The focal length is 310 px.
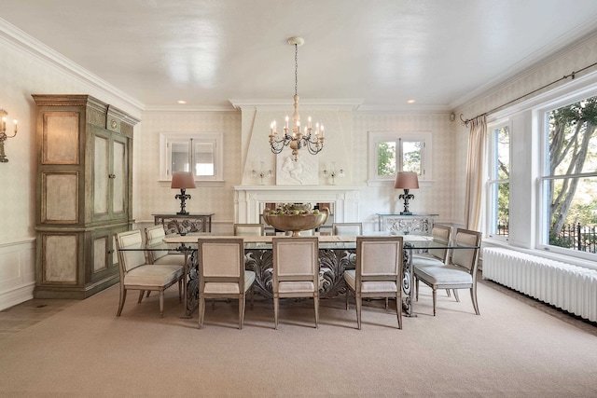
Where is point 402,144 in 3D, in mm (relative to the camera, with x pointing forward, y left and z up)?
(6172, -2062, 1073)

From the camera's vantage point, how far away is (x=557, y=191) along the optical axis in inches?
152

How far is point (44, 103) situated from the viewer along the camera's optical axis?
380cm

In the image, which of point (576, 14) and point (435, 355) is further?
point (576, 14)

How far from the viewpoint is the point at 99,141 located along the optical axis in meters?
4.14

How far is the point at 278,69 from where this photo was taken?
14.1ft

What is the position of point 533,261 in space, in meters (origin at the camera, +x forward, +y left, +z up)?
(3.64, -2.75, -0.73)

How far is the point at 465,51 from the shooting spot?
3760 millimetres

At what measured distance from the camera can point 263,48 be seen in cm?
367

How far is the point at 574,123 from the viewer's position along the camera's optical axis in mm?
3639

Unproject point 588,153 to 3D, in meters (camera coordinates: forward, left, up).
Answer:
(3.44, -3.20, 0.50)

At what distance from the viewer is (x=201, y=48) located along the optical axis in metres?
3.67

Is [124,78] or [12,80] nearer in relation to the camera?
[12,80]

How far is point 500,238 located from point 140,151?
6598 millimetres

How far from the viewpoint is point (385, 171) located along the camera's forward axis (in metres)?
6.18

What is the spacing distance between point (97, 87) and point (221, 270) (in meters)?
3.96

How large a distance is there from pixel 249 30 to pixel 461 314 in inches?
147

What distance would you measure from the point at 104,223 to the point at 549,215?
231 inches

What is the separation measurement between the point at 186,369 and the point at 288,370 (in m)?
0.74

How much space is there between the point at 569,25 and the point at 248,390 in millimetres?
4418

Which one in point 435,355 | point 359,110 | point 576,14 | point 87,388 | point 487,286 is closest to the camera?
point 87,388

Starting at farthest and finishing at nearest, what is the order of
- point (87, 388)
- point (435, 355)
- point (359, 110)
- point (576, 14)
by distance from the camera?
point (359, 110)
point (576, 14)
point (435, 355)
point (87, 388)

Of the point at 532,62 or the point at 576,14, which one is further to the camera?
the point at 532,62
